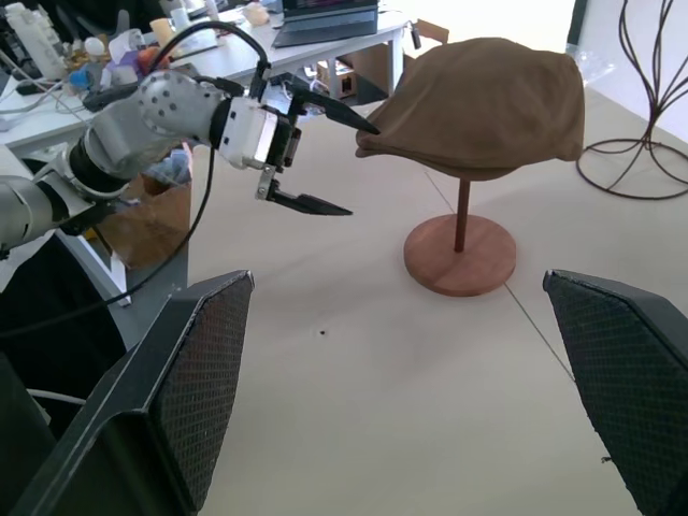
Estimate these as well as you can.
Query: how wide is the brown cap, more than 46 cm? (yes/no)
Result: No.
